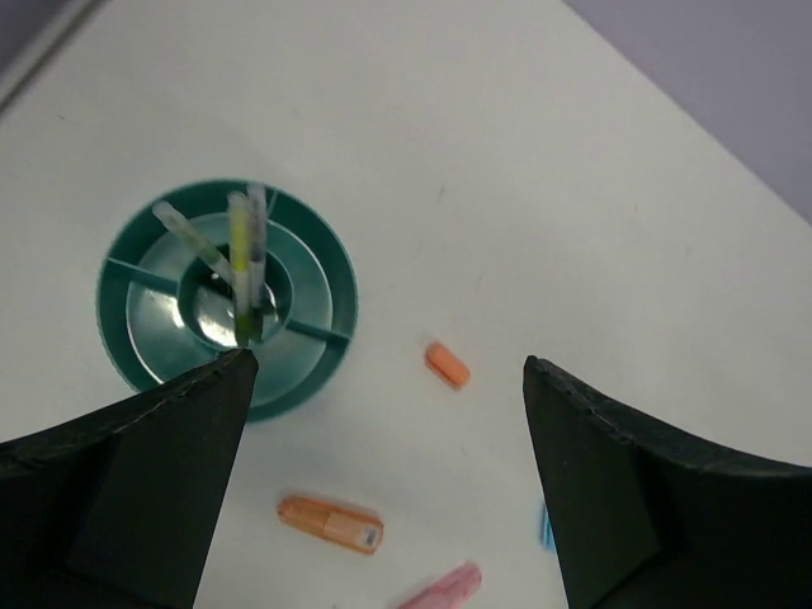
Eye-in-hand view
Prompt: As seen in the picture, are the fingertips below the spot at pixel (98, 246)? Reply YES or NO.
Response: YES.

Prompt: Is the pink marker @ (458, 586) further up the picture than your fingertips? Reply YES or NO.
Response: NO.

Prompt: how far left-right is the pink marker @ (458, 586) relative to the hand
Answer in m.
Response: 0.050 m right.

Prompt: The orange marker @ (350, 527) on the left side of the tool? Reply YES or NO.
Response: YES.

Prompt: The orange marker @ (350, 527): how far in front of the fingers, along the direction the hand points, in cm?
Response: About 3.2 cm.

